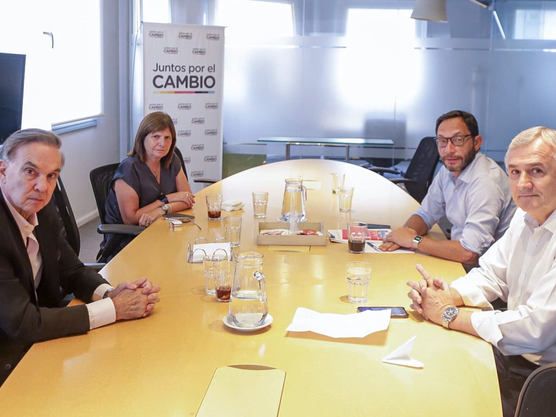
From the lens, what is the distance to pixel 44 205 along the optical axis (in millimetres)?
2044

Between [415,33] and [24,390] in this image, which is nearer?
[24,390]

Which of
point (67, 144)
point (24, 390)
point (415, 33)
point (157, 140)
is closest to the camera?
point (24, 390)

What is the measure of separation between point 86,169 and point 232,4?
8.75 ft

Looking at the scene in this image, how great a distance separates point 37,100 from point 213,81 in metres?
2.06

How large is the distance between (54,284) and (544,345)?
5.26 feet

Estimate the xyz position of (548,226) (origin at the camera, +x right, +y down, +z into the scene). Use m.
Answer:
(0.82, 0.06, 1.90)

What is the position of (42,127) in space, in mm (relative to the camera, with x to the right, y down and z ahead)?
(-1963, -677, 5243)

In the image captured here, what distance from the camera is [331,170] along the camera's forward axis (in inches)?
195

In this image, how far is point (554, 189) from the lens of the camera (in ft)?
6.19

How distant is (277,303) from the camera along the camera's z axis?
6.36ft

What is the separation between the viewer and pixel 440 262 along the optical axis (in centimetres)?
249

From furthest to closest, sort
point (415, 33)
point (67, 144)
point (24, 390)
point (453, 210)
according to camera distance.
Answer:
point (415, 33) → point (67, 144) → point (453, 210) → point (24, 390)

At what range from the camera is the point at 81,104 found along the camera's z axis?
21.2 feet

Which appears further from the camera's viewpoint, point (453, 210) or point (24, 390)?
point (453, 210)

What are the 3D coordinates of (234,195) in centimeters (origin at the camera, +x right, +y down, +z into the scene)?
(-27, -8, 386)

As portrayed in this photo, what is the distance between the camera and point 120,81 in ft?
24.8

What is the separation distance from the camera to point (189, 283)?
214 cm

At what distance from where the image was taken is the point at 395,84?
7574mm

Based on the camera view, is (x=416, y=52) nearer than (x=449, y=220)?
No

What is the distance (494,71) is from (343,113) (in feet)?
6.07

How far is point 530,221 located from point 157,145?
94.1 inches

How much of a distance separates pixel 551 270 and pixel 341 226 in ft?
4.55
